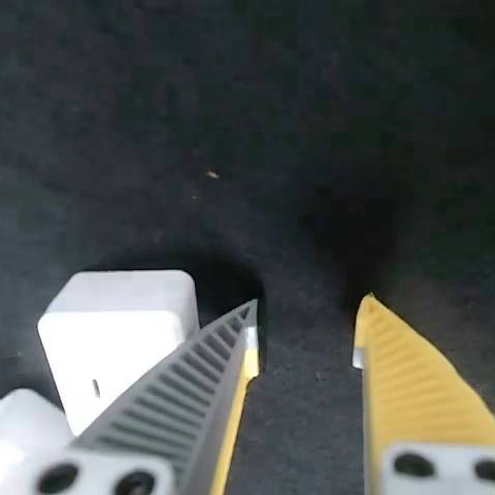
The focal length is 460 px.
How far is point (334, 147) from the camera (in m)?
0.124
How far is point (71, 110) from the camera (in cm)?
12.4
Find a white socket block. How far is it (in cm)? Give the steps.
Pixel: (124, 325)
Endpoints: (52, 375), (172, 270)
Size in the image = √((172 - 52)² + (375 - 270)²) = 159 px
Real size ≈ 4.6 cm
Depth = focal length × real size / size in the image = 460 × 4.6 / 159 = 13.3 cm
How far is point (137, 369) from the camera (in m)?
0.136
